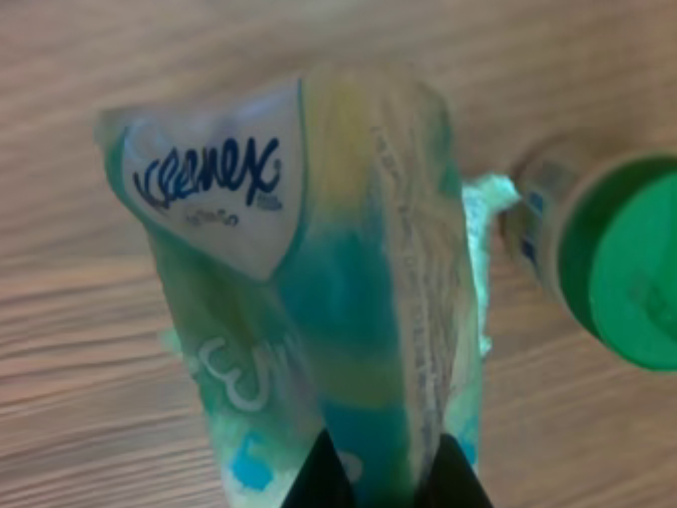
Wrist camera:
How far is the surface at (531, 396) from where the picture was taken? Tell me briefly.
Answer: Estimated at 29.0 centimetres.
How far is the surface at (49, 207) from where the picture was taken? Tell me briefly.
Answer: Estimated at 25.2 centimetres.
How far is the surface at (73, 51) from where the picture was taken? Tell me briefly.
Answer: Estimated at 23.7 centimetres.
